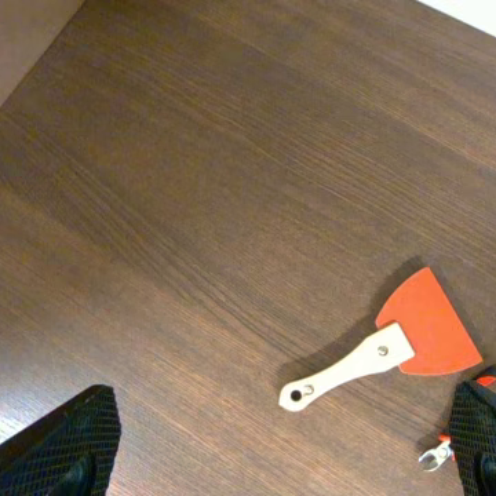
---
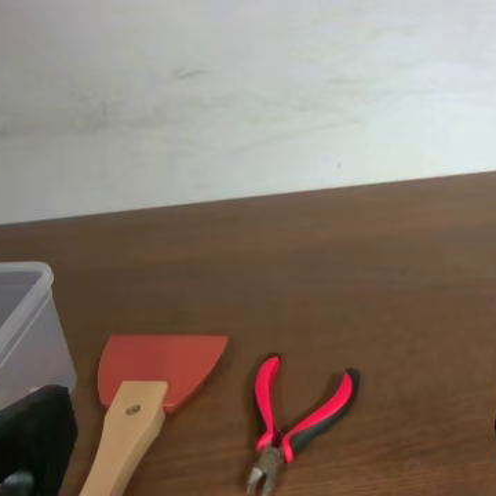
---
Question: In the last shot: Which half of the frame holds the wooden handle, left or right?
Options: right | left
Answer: left

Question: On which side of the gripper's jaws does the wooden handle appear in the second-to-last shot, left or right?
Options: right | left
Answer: right

